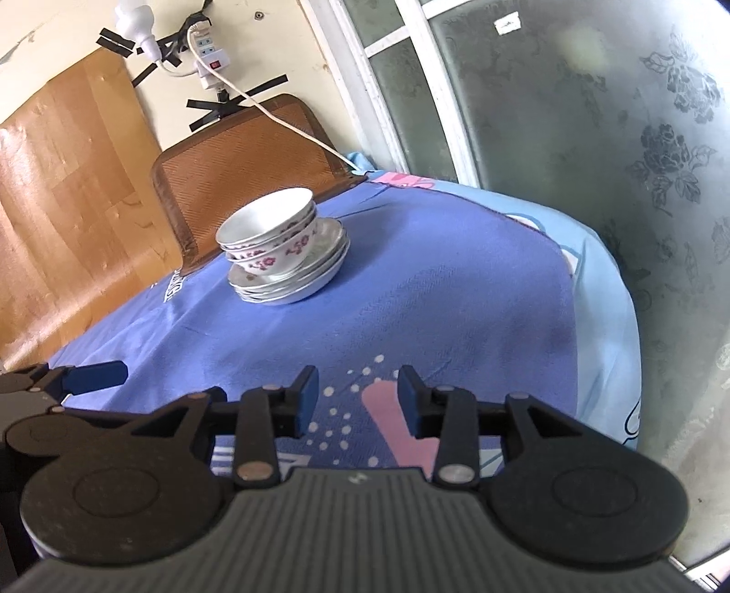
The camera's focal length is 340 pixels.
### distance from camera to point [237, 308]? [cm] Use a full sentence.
From where the picture was taken, point [237, 308] is about 31.6 cm away.

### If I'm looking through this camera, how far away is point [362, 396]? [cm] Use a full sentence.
The camera is separated from point [362, 396] by 19.8 cm.

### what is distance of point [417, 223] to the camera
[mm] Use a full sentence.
Seen from the camera, point [417, 223] lies at a depth of 326 mm.

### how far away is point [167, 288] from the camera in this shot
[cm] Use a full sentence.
The camera sees point [167, 288] at a depth of 50.3 cm.

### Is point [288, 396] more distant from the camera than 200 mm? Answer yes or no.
No

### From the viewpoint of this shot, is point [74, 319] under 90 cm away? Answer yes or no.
Yes

